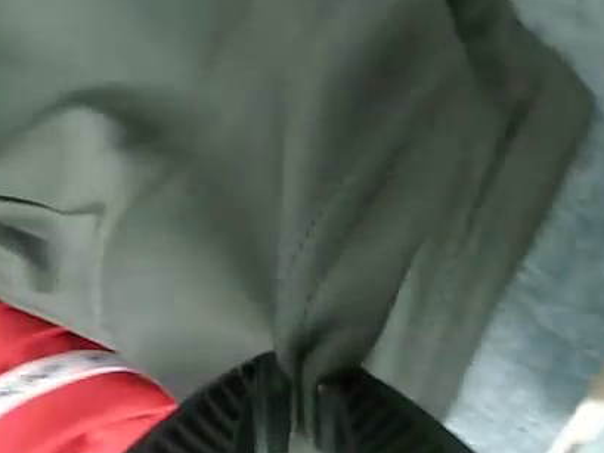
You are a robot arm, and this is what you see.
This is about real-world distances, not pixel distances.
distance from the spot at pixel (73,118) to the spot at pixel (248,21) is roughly 6 cm
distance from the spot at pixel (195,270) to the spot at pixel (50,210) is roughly 5 cm
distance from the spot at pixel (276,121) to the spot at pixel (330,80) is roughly 2 cm
